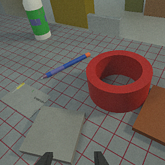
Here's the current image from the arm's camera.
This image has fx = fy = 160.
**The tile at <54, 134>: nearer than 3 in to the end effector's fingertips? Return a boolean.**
false

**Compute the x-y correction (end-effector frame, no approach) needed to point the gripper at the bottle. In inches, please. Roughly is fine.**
That's 5 in to the left and 6 in up.

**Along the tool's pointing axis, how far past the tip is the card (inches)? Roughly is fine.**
Estimated 7 in.

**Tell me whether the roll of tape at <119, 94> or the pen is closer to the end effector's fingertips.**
The roll of tape — that one's closer.

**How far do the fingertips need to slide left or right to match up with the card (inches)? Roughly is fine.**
Around 4 in to the left.

